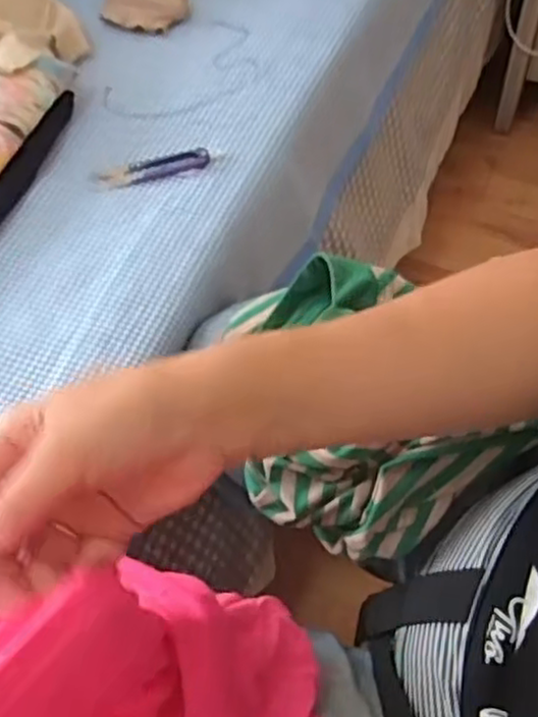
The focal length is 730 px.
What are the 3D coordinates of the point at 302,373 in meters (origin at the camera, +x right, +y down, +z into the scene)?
(0.017, 0.008, 0.340)

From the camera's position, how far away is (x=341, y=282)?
53.7 cm

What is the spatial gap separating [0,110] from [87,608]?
1.548ft

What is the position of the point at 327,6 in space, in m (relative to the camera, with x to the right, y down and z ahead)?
(0.066, -0.359, 0.779)

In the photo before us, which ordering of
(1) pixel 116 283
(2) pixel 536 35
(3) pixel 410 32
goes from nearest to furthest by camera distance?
(1) pixel 116 283 < (3) pixel 410 32 < (2) pixel 536 35

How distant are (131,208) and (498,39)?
2.861 feet

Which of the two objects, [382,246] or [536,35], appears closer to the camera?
[382,246]

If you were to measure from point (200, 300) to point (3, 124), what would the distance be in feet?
0.696

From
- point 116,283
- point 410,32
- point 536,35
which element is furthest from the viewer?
point 536,35

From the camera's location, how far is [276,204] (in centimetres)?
66.3

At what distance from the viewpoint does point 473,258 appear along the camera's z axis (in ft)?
4.044

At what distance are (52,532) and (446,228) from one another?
3.404 feet

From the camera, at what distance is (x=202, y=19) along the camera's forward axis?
29.84 inches

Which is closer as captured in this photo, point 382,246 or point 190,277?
point 190,277

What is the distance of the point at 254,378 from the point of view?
0.332 meters

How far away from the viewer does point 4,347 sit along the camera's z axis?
57.3cm

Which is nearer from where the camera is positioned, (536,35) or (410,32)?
(410,32)

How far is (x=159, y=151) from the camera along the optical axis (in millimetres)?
669

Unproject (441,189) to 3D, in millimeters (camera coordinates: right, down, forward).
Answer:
(304, -288, 1260)

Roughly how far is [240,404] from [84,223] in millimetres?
351

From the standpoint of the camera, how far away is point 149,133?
0.682 m

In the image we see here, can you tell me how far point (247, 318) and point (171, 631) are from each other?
0.261 m

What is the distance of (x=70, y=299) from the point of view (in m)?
0.592
